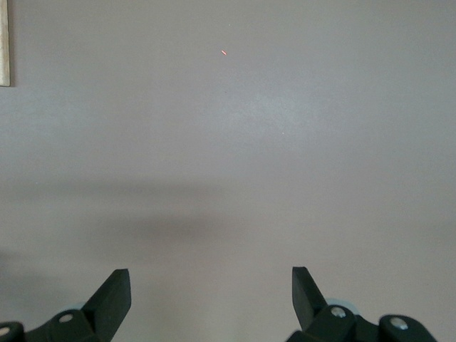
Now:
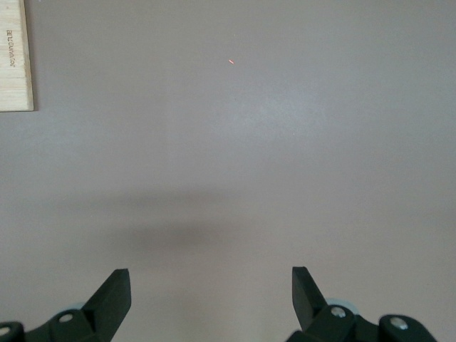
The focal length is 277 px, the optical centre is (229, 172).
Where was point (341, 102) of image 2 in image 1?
[334, 104]
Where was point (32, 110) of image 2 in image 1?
[8, 85]
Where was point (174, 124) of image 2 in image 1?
[160, 113]
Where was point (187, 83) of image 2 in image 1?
[175, 70]
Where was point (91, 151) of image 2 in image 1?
[69, 134]
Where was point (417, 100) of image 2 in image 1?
[412, 108]
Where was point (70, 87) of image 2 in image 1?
[51, 65]
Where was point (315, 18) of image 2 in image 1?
[315, 14]
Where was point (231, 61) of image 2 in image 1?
[223, 52]
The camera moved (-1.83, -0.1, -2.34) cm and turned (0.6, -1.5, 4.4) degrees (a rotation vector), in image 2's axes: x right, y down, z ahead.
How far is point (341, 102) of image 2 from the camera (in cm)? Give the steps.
In image 1: (334, 104)
Lens distortion: small
With the camera's turn undone = (334, 104) rotated by (-0.6, 1.5, -4.4) degrees = (337, 98)
Disparity in x = 337 − 341 = -4 px, too small to triangulate
Estimated depth ≈ 56.6 cm
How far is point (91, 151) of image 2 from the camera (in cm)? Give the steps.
In image 1: (69, 134)
Lens distortion: small
With the camera's turn undone = (69, 134) rotated by (-0.6, 1.5, -4.4) degrees = (76, 149)
Disparity in x = 76 − 91 = -15 px
Pixels from centre = 76 − 229 = -153 px
Depth = (focal length × move right − pixels from centre × move ahead) ÷ disparity = (277 × (-1.83) − (-153) × (-2.34)) ÷ (-15) = (-506.91 − 358.02) ÷ (-15) = -864.93 ÷ (-15) = 57.7 cm
